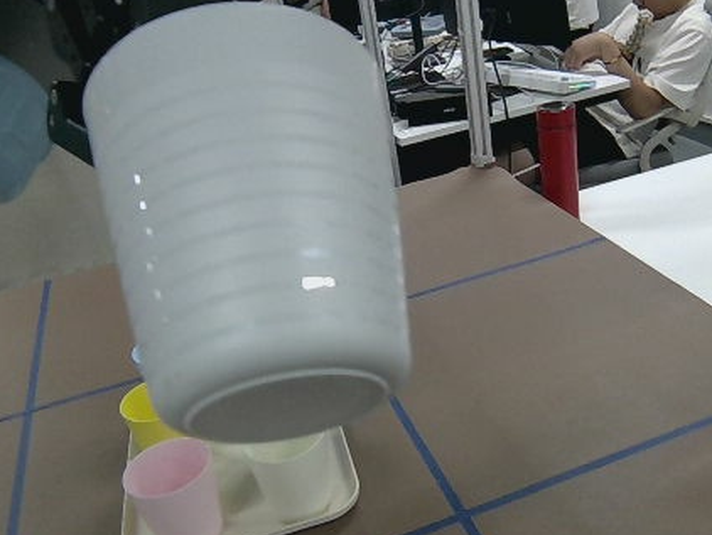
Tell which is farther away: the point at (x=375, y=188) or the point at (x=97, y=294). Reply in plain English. The point at (x=97, y=294) sits farther back.
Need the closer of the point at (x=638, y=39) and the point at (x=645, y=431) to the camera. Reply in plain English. The point at (x=645, y=431) is the nearer one.
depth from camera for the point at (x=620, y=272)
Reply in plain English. It's about 101.0 cm away.
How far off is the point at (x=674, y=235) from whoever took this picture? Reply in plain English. The point at (x=674, y=235) sits about 129.3 cm away.
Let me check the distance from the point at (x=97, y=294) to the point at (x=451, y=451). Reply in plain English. My estimate is 69.5 cm.
